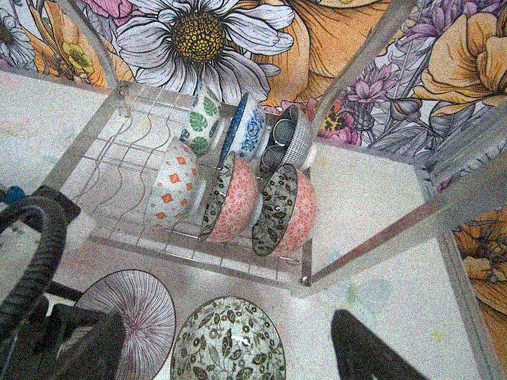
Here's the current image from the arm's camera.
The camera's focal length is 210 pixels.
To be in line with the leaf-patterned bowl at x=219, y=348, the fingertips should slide 0.8 centimetres left.
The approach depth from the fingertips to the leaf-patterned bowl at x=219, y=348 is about 8.9 centimetres.
